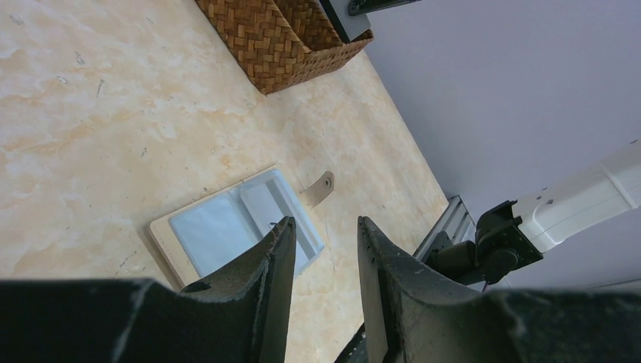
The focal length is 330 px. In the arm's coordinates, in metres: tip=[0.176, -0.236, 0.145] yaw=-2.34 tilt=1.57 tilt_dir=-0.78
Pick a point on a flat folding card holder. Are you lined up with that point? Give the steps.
Flat folding card holder: at (212, 234)
Spot straight below the gripper: (189, 299)
Gap right in the picture ≈ 0.000 m
Gap up in the picture ≈ 0.047 m
Picture right, in the arm's axes = (cos(yaw), sin(yaw)) = (cos(-2.34), sin(-2.34)) = (-0.696, -0.718)
Picture up, in the arm's axes = (-sin(yaw), cos(yaw)) = (0.718, -0.696)
Move = gap right × picture right + gap up × picture up = 0.000 × (-0.696, -0.718) + 0.047 × (0.718, -0.696) = (0.034, -0.033) m
Target = tip + move = (0.176, -0.236) + (0.034, -0.033) = (0.210, -0.269) m
Length of the move = √(0.034² + (-0.033)²) = 0.047 m
Lined up (within 0.02 m)? 0.047 ≥ 0.02, so no
